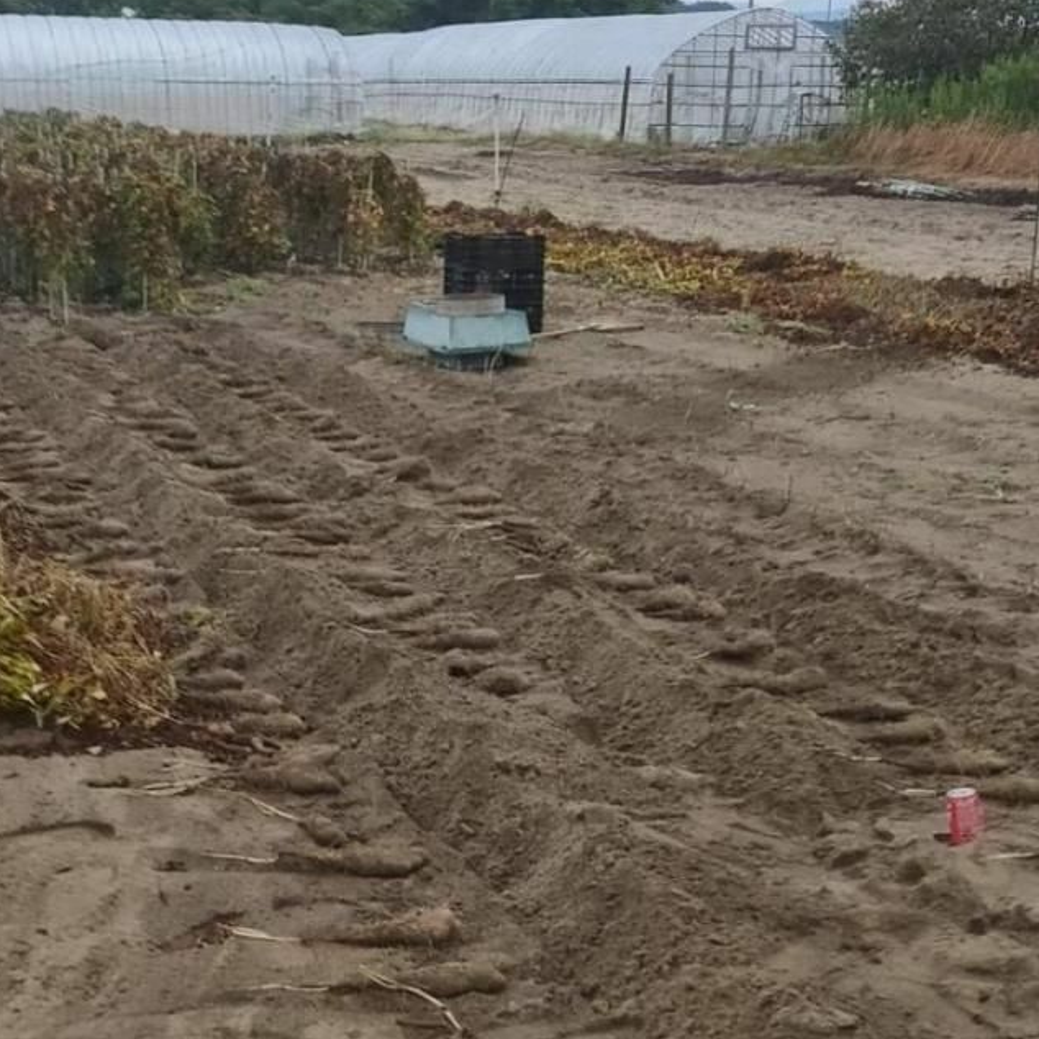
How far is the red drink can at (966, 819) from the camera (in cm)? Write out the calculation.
Edges: (962, 786), (965, 845)
True span ≈ 14.0 cm
Apparent span = √((965 − 962)² + (845 − 786)²) = 59 px
Focal length ≈ 1720 px
Depth = focal length × true span / apparent span = 1720 × 14.0 / 59 = 408.1 cm
